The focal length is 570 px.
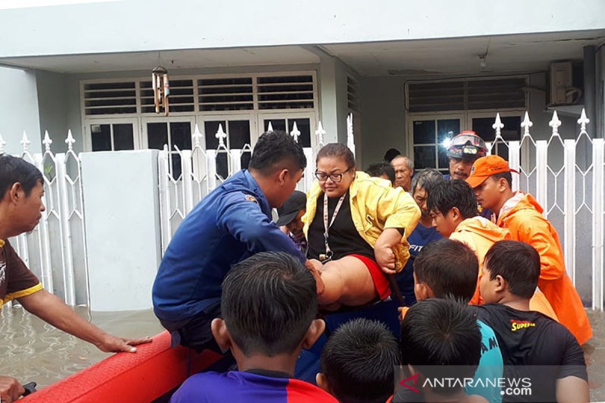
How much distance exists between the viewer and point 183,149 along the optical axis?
8.57 meters

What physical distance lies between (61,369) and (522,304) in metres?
3.52

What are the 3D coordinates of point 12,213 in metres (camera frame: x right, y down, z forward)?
(-1.07, 0.04, 2.09)

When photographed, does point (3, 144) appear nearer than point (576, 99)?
Yes

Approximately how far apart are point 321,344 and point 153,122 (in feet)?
21.9

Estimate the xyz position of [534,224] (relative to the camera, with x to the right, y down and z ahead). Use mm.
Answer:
(1078, 107, 2650)

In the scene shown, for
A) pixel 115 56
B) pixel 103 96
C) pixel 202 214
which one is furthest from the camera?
pixel 103 96

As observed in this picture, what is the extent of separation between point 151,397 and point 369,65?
22.9 feet

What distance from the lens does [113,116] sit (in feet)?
27.7

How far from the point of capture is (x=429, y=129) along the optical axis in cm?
922

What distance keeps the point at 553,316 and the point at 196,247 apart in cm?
156

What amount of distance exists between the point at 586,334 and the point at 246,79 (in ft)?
20.3

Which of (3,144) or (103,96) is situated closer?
(3,144)

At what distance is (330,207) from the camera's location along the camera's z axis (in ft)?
9.07

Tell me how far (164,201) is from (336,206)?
2.89 m

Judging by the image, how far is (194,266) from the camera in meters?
2.11

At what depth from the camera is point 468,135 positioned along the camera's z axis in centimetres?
394

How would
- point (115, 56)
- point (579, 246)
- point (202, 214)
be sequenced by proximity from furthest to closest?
1. point (115, 56)
2. point (579, 246)
3. point (202, 214)

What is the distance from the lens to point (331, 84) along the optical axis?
7449mm

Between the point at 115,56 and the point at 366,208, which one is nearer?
the point at 366,208

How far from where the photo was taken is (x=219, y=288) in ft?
7.11

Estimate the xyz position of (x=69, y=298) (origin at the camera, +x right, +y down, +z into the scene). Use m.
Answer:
(-2.22, 0.93, 5.44)

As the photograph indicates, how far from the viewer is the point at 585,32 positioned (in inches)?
242
